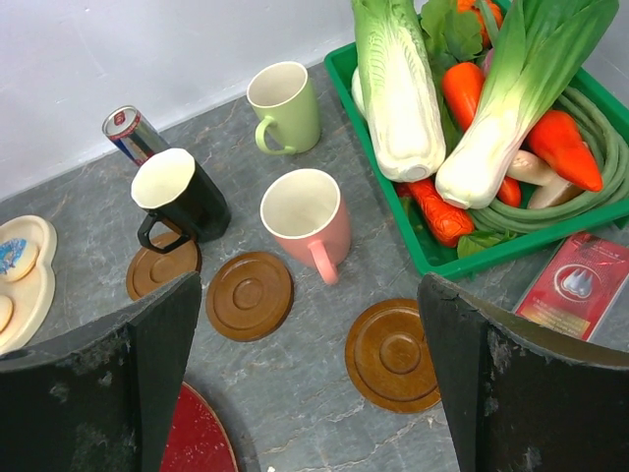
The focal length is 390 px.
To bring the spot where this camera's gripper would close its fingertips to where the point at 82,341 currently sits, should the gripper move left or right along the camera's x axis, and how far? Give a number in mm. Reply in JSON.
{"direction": "left", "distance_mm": 48}

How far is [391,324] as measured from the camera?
39.0 centimetres

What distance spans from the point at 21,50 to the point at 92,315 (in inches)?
15.72

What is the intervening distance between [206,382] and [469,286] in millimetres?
302

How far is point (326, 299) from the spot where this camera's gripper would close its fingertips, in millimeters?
289

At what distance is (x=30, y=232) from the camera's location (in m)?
0.623

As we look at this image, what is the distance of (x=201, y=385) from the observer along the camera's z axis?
427mm

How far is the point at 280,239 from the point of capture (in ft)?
1.221

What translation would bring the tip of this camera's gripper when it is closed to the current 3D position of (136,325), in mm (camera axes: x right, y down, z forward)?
(-42, 4, -54)

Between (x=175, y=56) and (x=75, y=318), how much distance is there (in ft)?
1.394

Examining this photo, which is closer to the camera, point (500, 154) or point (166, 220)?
point (500, 154)

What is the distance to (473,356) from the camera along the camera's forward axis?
101 millimetres

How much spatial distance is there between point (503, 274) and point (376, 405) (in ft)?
0.597

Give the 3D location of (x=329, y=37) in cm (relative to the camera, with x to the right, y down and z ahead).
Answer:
(2.8, -33.7, 64.7)

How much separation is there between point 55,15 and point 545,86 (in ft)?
2.048

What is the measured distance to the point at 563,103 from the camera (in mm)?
408

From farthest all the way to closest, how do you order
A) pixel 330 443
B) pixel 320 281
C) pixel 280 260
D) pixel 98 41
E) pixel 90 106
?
1. pixel 90 106
2. pixel 98 41
3. pixel 280 260
4. pixel 320 281
5. pixel 330 443

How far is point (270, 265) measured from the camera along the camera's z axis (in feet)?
1.520

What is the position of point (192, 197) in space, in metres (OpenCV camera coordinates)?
(-0.137, -0.046, 0.437)

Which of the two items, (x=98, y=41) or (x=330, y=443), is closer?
(x=330, y=443)

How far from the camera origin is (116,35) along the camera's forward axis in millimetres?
568

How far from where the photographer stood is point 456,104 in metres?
0.428

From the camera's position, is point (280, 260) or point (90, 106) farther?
point (90, 106)

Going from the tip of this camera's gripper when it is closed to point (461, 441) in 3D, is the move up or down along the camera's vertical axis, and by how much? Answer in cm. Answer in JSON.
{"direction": "down", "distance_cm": 4.1}

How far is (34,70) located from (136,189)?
0.325 metres

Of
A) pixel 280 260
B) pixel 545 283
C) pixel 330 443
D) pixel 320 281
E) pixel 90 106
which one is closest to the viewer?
pixel 545 283

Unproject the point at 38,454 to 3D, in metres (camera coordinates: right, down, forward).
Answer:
(-0.047, 0.037, 0.065)
